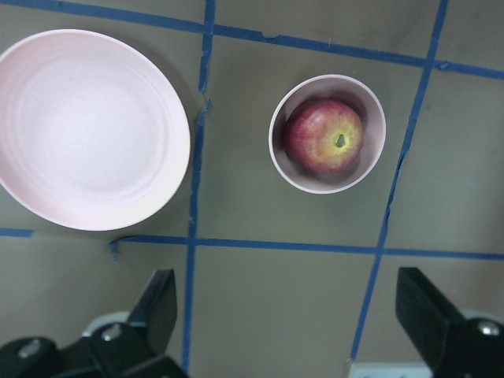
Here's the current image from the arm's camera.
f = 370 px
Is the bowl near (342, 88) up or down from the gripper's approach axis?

In the gripper's frame, the vertical direction toward the bowl near (342, 88) is up.

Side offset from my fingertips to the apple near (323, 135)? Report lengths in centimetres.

4.6 cm right to line up with the apple near (323, 135).

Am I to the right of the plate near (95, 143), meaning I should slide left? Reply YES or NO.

YES

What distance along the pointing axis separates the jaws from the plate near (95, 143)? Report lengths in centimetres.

About 23.6 cm along the axis.

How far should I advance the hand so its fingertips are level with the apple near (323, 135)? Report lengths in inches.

8.2 in.

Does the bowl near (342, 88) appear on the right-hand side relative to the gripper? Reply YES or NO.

YES

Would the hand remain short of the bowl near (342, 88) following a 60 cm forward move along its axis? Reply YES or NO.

NO

